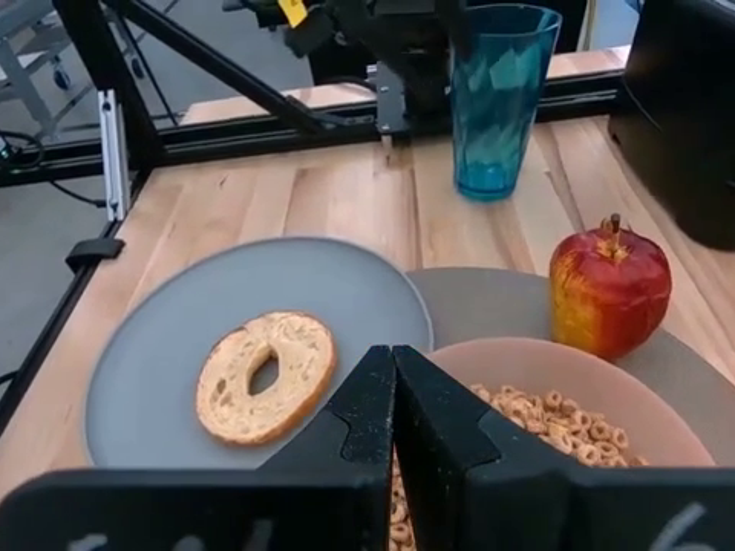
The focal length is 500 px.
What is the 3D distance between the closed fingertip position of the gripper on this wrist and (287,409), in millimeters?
241

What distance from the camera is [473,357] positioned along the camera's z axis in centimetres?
29.7

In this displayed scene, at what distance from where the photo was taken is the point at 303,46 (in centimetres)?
35.4

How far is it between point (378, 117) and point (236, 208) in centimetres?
20.7

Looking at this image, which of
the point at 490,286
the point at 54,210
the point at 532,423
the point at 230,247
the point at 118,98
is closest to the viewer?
the point at 532,423

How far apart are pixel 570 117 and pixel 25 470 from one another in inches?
25.07

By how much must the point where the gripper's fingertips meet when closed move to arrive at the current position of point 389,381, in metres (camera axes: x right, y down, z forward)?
(-0.002, -0.001, -0.025)

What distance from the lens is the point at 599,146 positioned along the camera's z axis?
547 mm

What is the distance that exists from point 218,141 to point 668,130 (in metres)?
0.50

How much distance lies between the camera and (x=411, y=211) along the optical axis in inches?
19.88

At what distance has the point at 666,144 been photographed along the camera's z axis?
1.481ft

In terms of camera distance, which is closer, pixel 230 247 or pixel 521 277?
pixel 521 277

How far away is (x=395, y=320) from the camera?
0.39 metres

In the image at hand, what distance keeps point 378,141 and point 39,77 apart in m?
3.01

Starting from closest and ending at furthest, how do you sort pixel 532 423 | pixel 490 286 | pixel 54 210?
pixel 532 423 → pixel 490 286 → pixel 54 210

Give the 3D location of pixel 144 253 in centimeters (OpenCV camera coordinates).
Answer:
(-23.6, -2.4, 51.5)

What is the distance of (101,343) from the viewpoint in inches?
16.82

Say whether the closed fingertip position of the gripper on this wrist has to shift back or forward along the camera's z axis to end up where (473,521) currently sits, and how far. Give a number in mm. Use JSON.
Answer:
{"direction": "back", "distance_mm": 50}

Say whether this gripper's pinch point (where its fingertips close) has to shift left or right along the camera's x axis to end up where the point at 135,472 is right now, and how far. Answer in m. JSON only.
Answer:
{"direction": "left", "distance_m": 0.023}

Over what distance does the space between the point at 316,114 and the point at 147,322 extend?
12.87 inches

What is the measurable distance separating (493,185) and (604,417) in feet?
0.87

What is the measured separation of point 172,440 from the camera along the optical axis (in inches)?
13.33

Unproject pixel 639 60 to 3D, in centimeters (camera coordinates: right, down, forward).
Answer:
(26.2, -20.8, 48.7)

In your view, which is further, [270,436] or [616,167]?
[616,167]

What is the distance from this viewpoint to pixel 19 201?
228.6 cm

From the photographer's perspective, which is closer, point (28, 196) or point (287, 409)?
point (287, 409)

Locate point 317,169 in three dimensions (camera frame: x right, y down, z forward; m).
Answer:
(-0.060, -0.126, 0.587)
